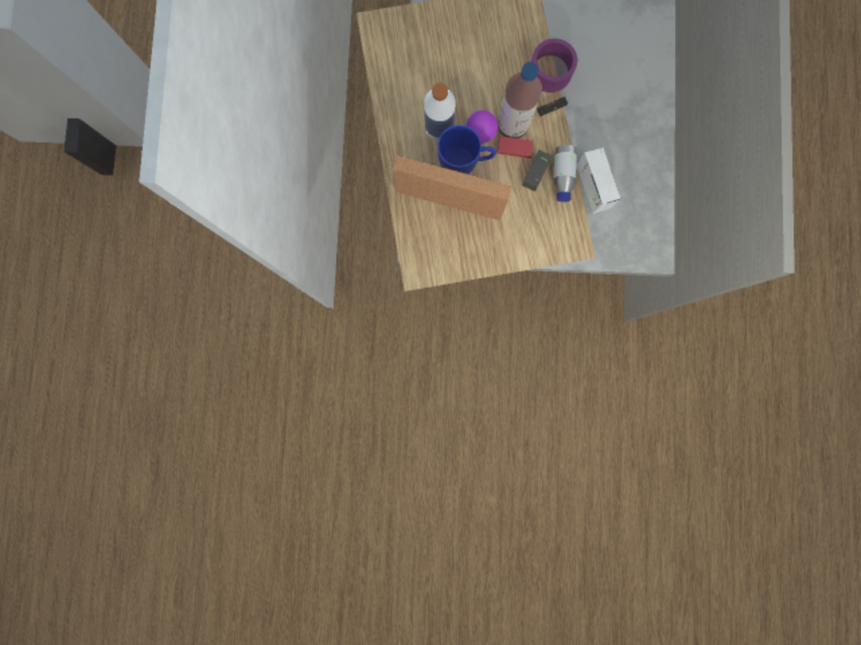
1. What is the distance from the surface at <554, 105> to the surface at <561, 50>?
117 millimeters
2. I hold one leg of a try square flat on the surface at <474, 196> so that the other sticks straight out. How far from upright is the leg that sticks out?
89 degrees
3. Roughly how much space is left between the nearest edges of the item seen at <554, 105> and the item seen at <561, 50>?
20 millimeters
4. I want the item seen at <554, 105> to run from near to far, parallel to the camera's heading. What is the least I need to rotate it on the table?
69 degrees
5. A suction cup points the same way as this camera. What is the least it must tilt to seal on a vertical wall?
84 degrees
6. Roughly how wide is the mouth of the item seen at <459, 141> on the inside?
82 millimeters
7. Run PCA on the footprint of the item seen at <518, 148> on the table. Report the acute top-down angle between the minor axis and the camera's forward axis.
9 degrees
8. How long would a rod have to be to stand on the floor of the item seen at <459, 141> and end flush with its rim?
83 millimeters
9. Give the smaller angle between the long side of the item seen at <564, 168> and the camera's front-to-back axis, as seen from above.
7 degrees
